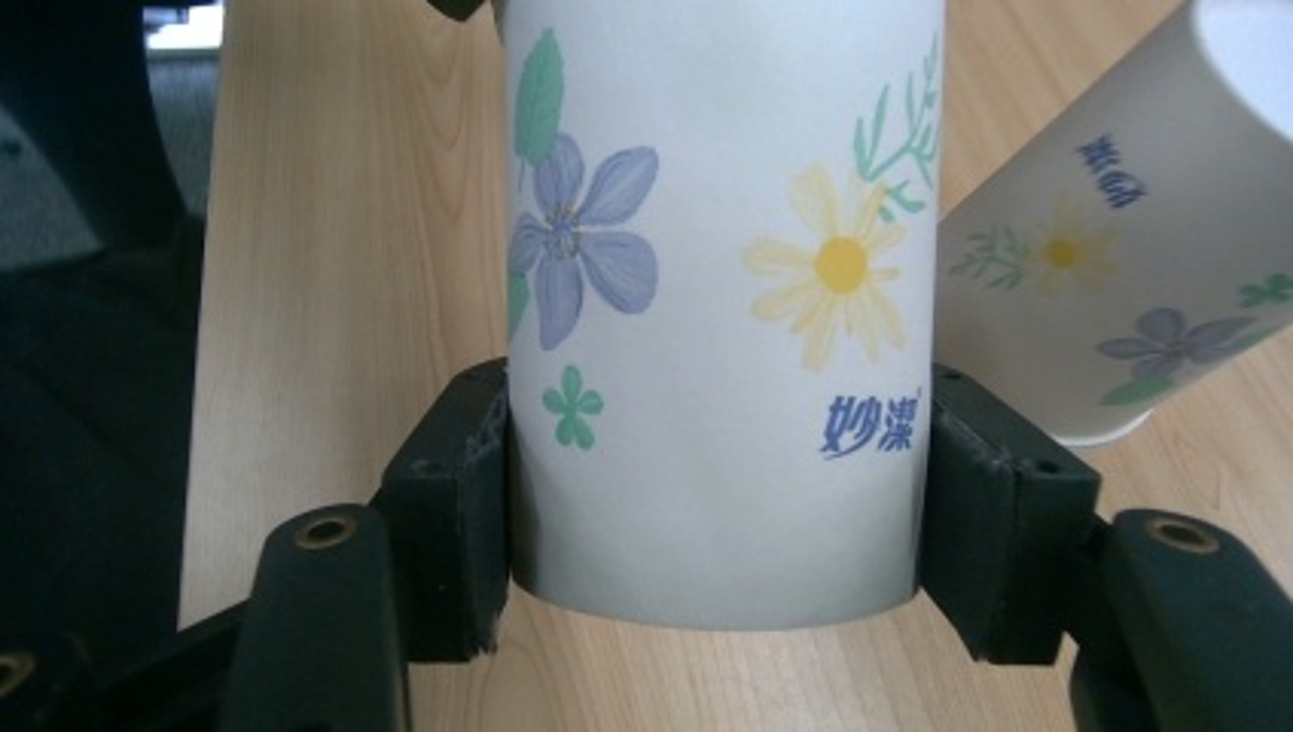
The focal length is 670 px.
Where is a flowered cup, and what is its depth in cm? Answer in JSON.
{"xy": [724, 126], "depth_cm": 6.7}
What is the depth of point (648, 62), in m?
0.068
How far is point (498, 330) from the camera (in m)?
0.263
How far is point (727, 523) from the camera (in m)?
0.072
